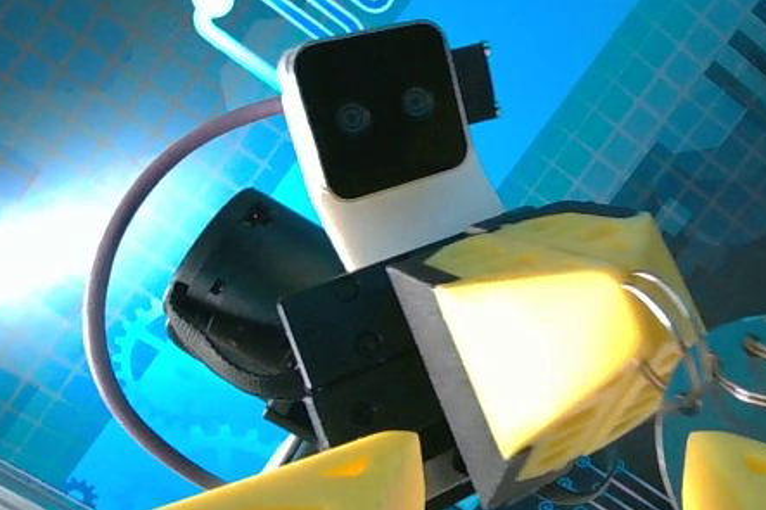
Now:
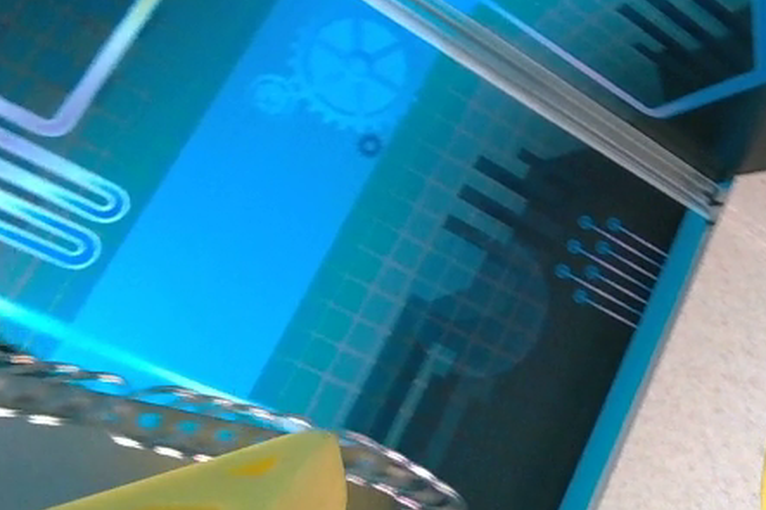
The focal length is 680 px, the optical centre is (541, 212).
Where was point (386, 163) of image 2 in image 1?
out of view
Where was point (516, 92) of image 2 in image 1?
out of view
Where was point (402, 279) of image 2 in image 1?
[650, 123]
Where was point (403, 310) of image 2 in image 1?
[645, 157]
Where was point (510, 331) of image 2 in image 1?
[754, 202]
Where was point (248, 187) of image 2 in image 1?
out of view
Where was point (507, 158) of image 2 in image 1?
out of view
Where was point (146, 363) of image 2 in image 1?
hidden
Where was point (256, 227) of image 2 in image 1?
[512, 41]
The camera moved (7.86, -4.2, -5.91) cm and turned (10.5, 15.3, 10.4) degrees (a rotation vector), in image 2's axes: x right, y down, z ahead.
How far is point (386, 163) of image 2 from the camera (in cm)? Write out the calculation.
Same point in image 1: out of view, so can't triangulate
Depth by eye ≈ 82.0 cm
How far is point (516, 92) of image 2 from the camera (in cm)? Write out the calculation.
Same point in image 1: out of view, so can't triangulate
Depth by eye ≈ 88.1 cm
